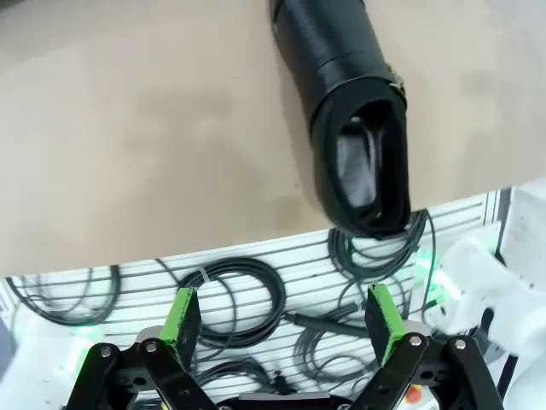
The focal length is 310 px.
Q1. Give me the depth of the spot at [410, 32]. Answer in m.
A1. Estimated at 0.259 m.

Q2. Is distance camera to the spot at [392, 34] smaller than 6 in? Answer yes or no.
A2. no

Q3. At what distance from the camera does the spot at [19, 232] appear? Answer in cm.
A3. About 25.6 cm.

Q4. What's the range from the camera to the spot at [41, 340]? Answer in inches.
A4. Roughly 16.1 in from the viewpoint.

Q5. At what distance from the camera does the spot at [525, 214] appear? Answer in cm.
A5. Approximately 132.7 cm.

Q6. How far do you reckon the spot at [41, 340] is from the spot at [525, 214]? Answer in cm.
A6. Around 208.1 cm.

